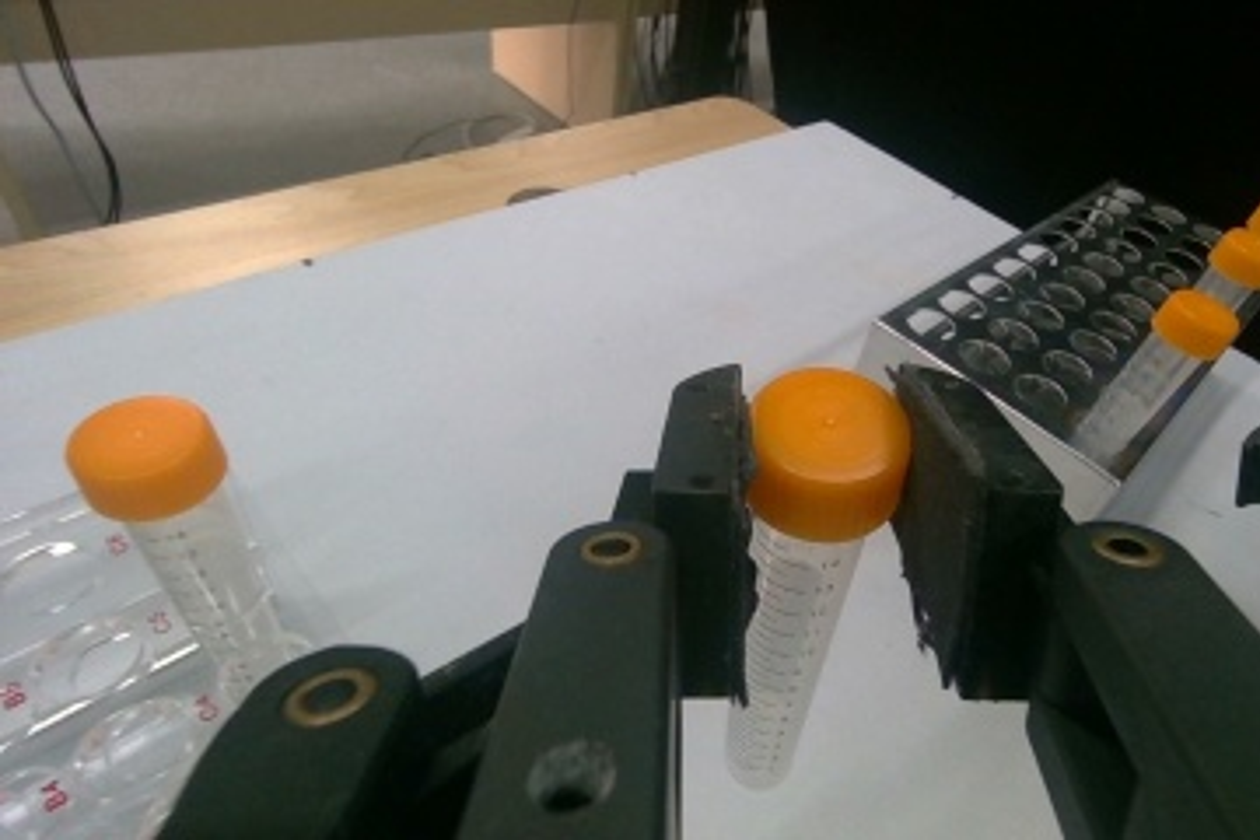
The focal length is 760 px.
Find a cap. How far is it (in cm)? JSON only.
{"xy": [1191, 323], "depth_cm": 21.9}
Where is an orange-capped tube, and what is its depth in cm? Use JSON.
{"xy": [831, 439], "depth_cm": 9.5}
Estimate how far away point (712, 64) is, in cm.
147.4
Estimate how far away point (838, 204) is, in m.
0.499
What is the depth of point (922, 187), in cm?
54.2
